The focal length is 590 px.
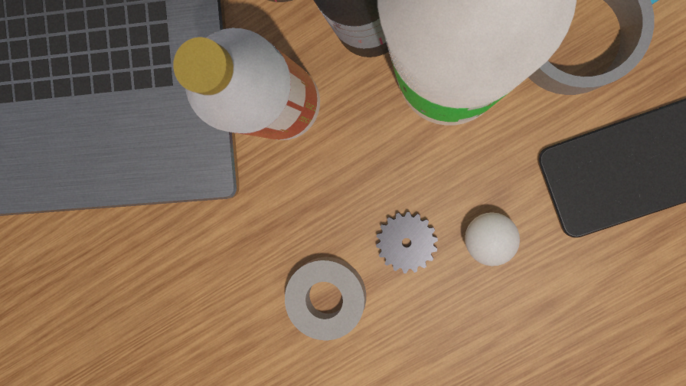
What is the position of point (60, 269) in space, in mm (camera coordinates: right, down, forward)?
(-263, 71, 552)

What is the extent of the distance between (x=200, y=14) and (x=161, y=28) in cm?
3.7

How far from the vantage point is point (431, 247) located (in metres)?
0.50

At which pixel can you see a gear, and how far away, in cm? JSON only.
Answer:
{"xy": [410, 252], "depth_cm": 49.9}

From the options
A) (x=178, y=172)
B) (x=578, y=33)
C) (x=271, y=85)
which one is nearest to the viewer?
(x=271, y=85)

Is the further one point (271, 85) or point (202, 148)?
point (202, 148)

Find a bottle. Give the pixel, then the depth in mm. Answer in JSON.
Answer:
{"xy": [246, 85], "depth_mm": 352}

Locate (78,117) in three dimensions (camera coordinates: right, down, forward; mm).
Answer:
(-236, -67, 530)

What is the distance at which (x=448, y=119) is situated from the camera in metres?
0.43

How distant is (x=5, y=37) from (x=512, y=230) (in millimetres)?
472

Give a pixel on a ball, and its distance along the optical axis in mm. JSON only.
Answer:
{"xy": [492, 239], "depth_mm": 457}

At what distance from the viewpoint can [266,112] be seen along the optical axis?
37.6 centimetres

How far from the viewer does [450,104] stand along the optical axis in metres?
0.33

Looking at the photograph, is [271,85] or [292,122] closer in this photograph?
[271,85]

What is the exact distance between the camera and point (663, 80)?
0.47m

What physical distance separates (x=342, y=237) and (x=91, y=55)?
27.3cm

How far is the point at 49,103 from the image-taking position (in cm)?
53.2

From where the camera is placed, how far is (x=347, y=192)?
513 mm

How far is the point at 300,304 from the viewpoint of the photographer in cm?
50.4

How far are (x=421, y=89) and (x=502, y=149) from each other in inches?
8.03
